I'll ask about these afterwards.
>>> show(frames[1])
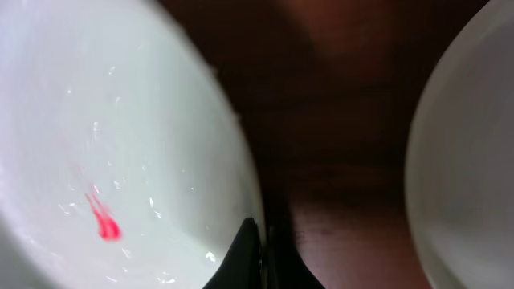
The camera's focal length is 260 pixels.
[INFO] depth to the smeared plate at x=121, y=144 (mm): 147
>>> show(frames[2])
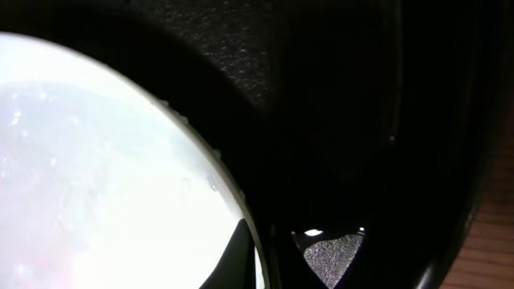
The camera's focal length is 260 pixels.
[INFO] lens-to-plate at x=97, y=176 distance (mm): 107
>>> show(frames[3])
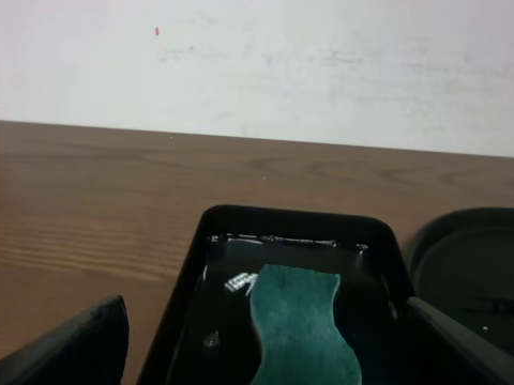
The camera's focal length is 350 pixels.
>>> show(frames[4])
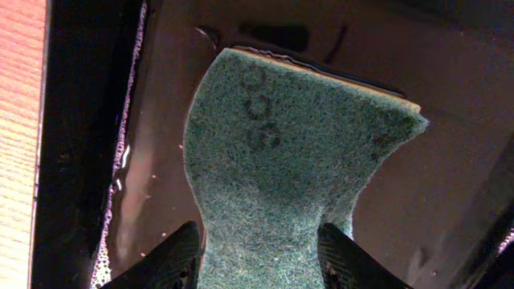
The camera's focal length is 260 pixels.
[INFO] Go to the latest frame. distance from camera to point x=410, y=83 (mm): 99
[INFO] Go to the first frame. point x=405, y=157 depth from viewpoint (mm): 124
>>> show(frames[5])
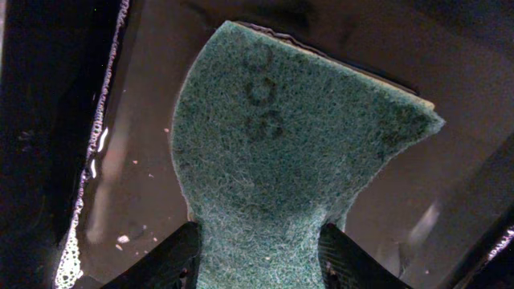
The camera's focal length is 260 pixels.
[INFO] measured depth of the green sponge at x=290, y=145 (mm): 79
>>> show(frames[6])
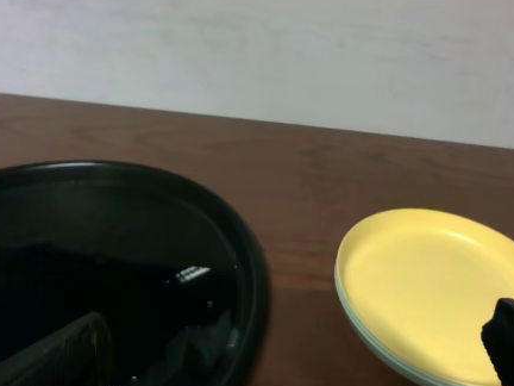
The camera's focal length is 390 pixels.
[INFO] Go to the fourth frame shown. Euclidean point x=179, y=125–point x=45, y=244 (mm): 62
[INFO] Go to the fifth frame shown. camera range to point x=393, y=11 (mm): 86
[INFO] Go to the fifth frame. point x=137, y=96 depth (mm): 94
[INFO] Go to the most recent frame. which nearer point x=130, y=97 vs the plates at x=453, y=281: plates at x=453, y=281
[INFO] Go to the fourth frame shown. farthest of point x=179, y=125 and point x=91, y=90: point x=179, y=125
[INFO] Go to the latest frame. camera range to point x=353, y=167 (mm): 496
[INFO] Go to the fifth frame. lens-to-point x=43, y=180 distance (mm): 83
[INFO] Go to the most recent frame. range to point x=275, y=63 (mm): 558
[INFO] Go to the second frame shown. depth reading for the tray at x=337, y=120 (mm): 84
